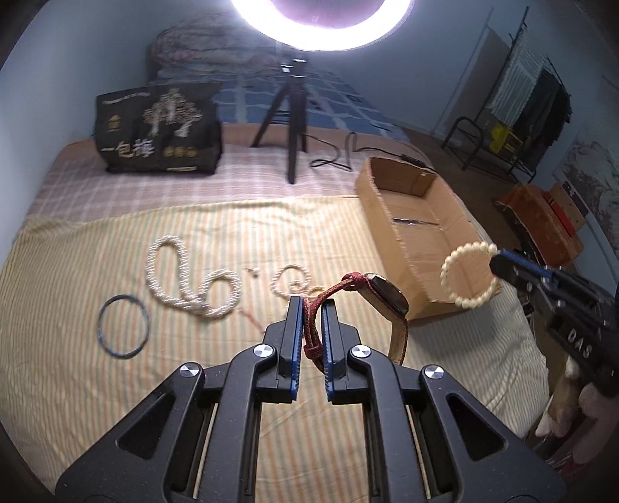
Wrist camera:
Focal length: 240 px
**Question:** In this picture, how far from the camera is pixel column 143, row 346?
A) 9 centimetres
B) 18 centimetres
**Answer:** B

**Question:** Checking: how far is pixel column 257, row 303 from pixel column 143, row 346?
A) 23 centimetres
B) 13 centimetres
**Answer:** B

**Question:** What is the distance between pixel column 195, row 192 and pixel column 133, row 339, measured point to point?
A) 13 centimetres
B) 22 centimetres
C) 8 centimetres
**Answer:** B

**Question:** From the camera, how far is pixel column 257, row 303?
A) 24 centimetres
B) 85 centimetres
C) 45 centimetres
**Answer:** A

**Question:** how far apart pixel column 226, row 361 and pixel column 181, row 119
A) 33 centimetres
B) 53 centimetres
C) 20 centimetres
**Answer:** A

**Question:** depth check: pixel column 226, row 361 vs pixel column 181, row 119, which is farther
A) pixel column 181, row 119
B) pixel column 226, row 361
**Answer:** A

